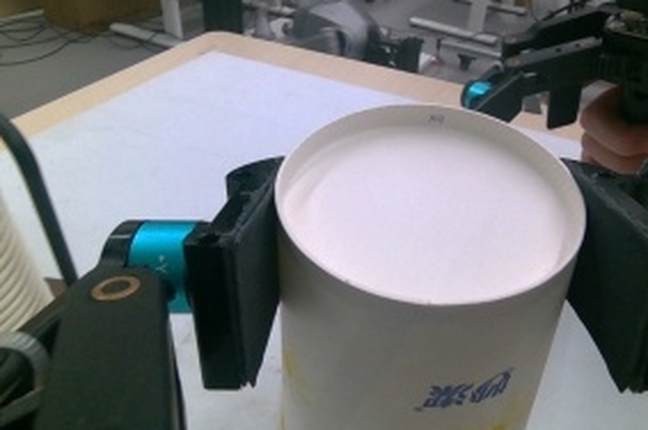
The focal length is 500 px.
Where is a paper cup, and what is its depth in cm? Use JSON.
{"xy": [431, 206], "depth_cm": 9.3}
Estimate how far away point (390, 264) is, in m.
0.08
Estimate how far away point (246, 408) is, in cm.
23.9
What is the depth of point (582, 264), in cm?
9.4
